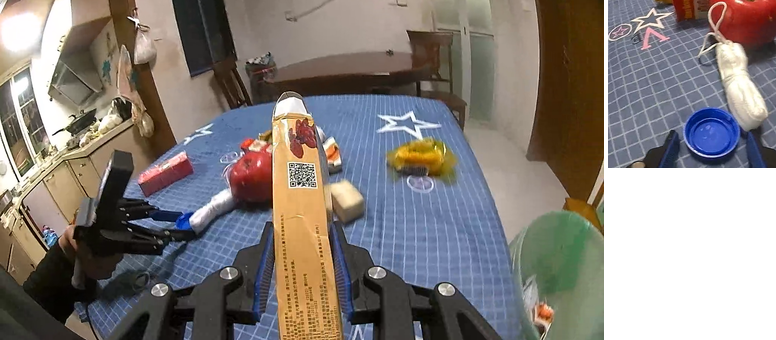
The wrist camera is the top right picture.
### Let me know the depth of the blue checked tablecloth near (x=631, y=96). Report lengths in metres.
About 0.150 m

### For a 0.02 m opening, is the blue bottle cap near (x=712, y=136) narrow enough?
No

### Straight-line distance, the blue bottle cap near (x=712, y=136) to the blue checked tablecloth near (x=631, y=96)? Report lengths in metres.
About 0.088 m

### How far from the white rolled wad near (x=740, y=85) is the red apple near (x=745, y=14)? Report lengths in metres.
About 0.071 m

### depth from camera for the blue bottle cap near (x=712, y=136)
Report lengths in metres.
About 0.123 m

